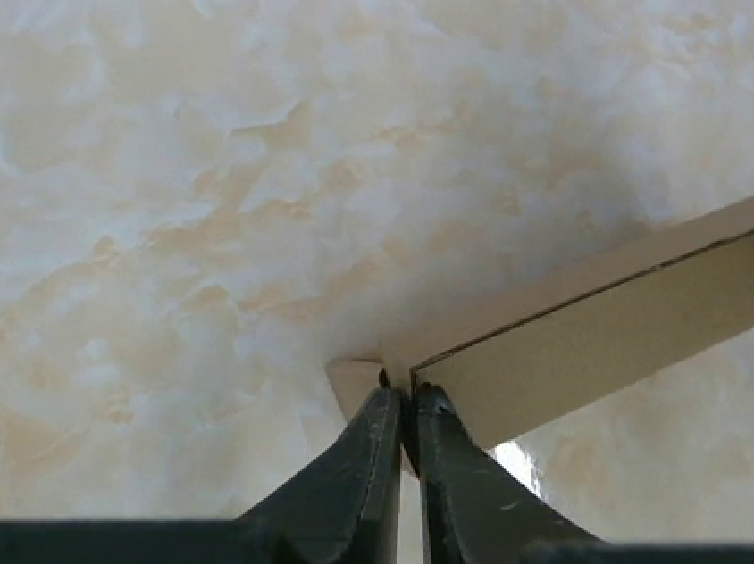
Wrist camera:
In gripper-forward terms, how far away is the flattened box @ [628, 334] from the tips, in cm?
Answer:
about 1.9 cm
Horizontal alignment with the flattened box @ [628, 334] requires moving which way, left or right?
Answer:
right
